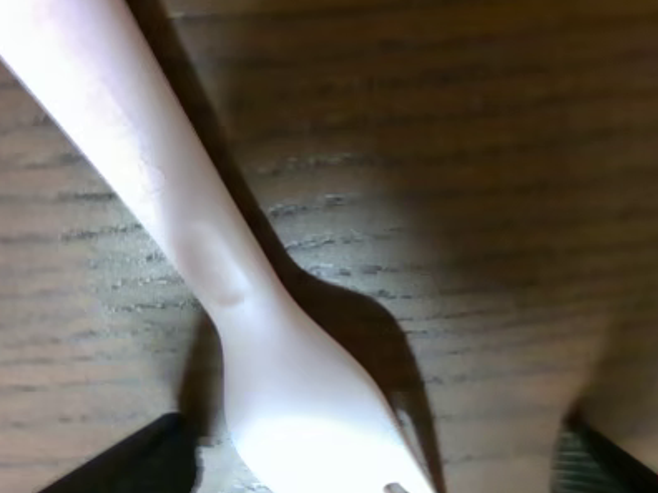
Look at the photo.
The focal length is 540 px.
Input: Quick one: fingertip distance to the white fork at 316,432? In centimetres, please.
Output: It measures 1.7cm.
